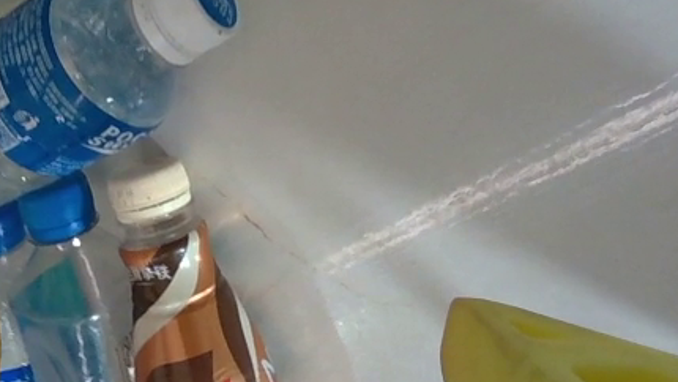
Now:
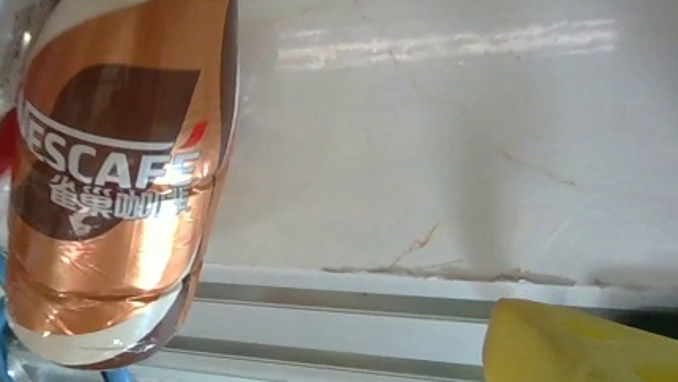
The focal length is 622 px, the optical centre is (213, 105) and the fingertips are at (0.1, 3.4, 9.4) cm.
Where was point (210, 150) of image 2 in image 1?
out of view
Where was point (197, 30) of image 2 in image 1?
[200, 328]
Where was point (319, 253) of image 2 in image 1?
out of view
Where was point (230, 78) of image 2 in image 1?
[239, 343]
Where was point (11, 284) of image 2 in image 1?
out of view
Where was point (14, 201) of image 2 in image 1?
out of view
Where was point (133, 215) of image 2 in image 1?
out of view
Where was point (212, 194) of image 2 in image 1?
out of view
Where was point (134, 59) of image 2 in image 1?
[171, 358]
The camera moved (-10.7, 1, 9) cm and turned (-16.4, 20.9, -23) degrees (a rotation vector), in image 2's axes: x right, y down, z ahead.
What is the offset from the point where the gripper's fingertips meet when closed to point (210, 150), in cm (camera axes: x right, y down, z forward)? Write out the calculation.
In image 1: out of view, so can't triangulate
Depth by eye ≈ 15.1 cm
Right of the camera = (x - centre x) · depth / focal length = (210 - 213) · 15.1 / 622 = -0.1 cm
Down from the camera = (y - centre y) · depth / focal length = (150 - 105) · 15.1 / 622 = 1.1 cm
Offset = (right, down, depth) - fingertips = (-0.1, 1.1, 15.1) - (0.1, 3.4, 9.4) = (-0.2, -2.3, 5.7) cm
Would closing now pinch that exact spot? no
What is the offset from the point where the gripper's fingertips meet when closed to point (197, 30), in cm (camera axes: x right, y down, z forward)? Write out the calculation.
In image 1: (200, 328)
Lens distortion: small
With the camera's turn undone = (200, 328) rotated by (16.4, -20.9, 23) degrees = (-84, 85)
Parallax in x = -84 - 197 = -281 px
Pixels from centre = -84 - 213 = -297 px
Depth = (focal length · move right - pixels from centre · move ahead) / parallax = (622 · (-10.7) - (-297) · 9) / (-281) = (-6655.4 - (-2673)) / (-281) = -3982.4 / (-281) = 14.2 cm
Right of the camera = (x - centre x) · depth / focal length = (197 - 213) · 14.2 / 622 = -0.4 cm
Down from the camera = (y - centre y) · depth / focal length = (30 - 105) · 14.2 / 622 = -1.7 cm
Offset = (right, down, depth) - fingertips = (-0.4, -1.7, 14.2) - (0.1, 3.4, 9.4) = (-0.5, -5.1, 4.8) cm
Would closing now pinch that exact spot? no
